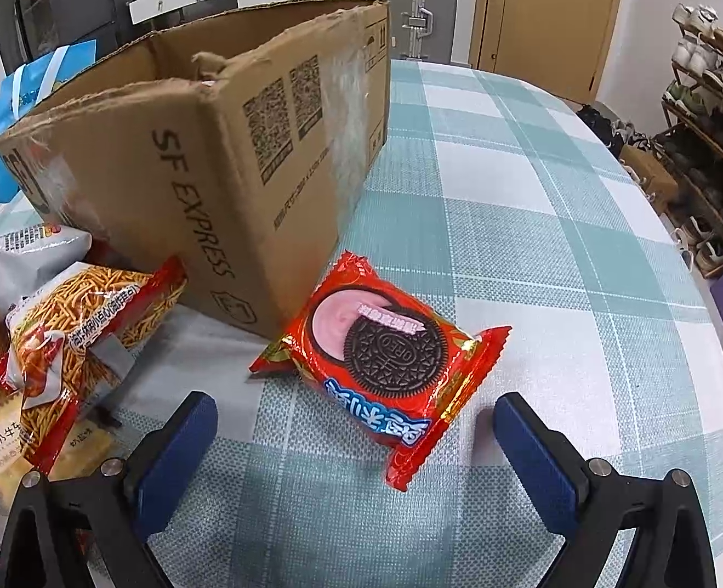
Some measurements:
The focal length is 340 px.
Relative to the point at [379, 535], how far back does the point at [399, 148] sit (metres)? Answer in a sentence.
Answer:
The range offset of the point at [399, 148] beyond the point at [379, 535] is 0.151 m.
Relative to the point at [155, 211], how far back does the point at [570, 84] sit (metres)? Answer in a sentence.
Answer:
The range offset of the point at [570, 84] beyond the point at [155, 211] is 2.188 m.
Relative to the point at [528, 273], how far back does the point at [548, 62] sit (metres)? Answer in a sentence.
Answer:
The range offset of the point at [548, 62] beyond the point at [528, 273] is 2.004 m.
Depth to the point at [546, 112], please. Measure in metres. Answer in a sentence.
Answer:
The point at [546, 112] sits 0.341 m from the camera.
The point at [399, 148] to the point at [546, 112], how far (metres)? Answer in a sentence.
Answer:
The vector from the point at [399, 148] to the point at [546, 112] has a length of 0.258 m.
